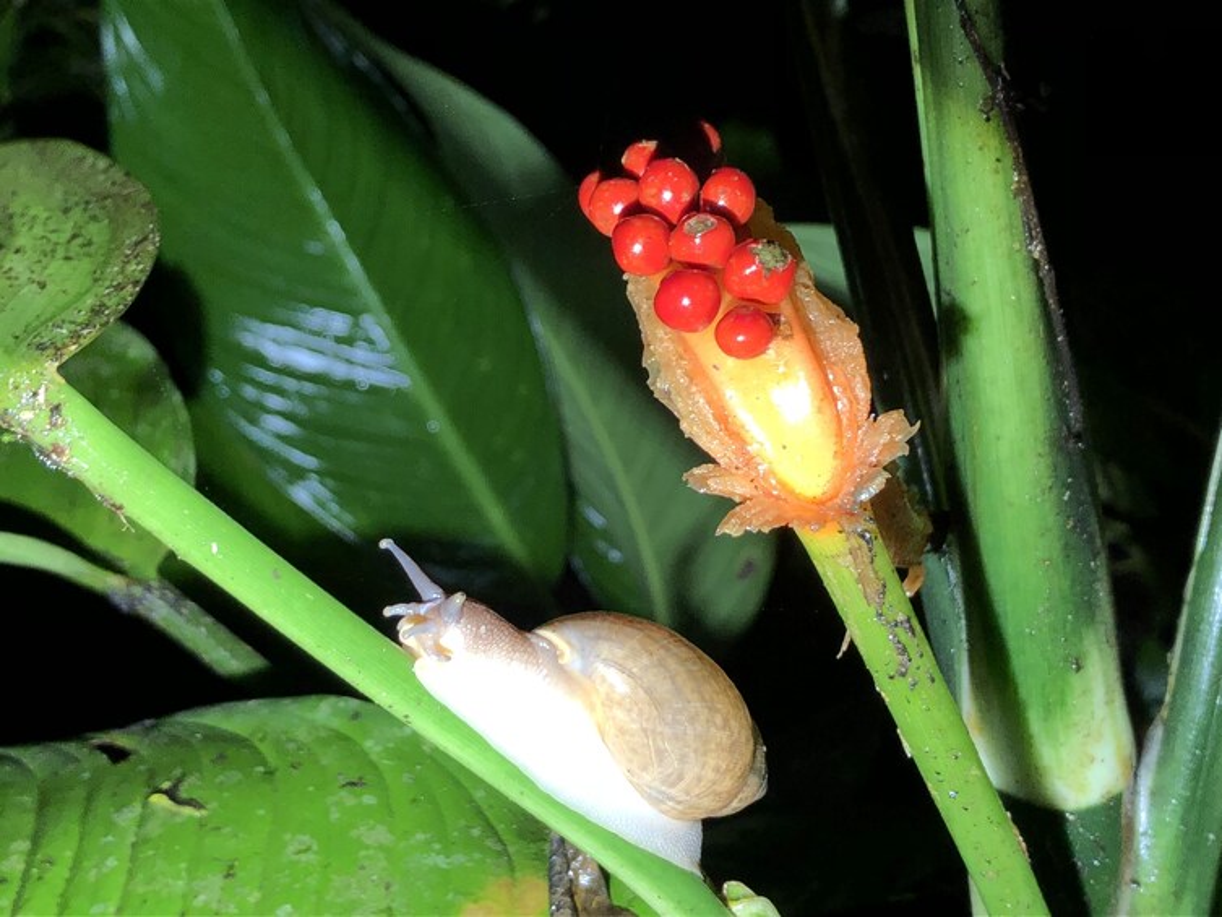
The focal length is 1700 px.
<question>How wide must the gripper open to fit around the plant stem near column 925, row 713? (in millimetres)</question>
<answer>7 millimetres</answer>
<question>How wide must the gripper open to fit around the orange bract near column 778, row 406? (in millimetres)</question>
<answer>25 millimetres</answer>
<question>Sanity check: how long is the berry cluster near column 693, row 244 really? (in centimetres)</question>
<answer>2.6 centimetres</answer>
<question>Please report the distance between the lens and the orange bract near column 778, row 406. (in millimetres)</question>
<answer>194 millimetres</answer>
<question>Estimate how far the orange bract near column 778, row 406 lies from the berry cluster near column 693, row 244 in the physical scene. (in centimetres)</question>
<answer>2.2 centimetres</answer>
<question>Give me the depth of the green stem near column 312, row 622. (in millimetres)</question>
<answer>202 millimetres</answer>
